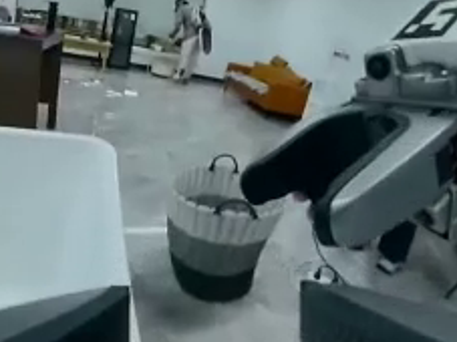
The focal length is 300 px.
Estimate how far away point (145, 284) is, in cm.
111.7
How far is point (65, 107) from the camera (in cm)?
278.6
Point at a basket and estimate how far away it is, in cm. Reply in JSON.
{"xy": [218, 238], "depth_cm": 99.6}
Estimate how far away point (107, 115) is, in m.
2.84
